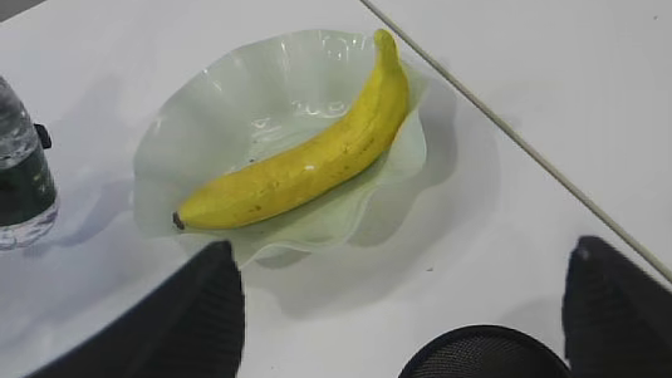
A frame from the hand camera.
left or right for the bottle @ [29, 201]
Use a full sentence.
The lateral correction needed for the bottle @ [29, 201] is to the left.
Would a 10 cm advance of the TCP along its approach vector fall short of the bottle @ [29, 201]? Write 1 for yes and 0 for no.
1
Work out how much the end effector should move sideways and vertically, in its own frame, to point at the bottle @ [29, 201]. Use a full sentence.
The in-plane displacement from the gripper axis to the bottle @ [29, 201] amounts to 22.5 cm left and 12.8 cm down.
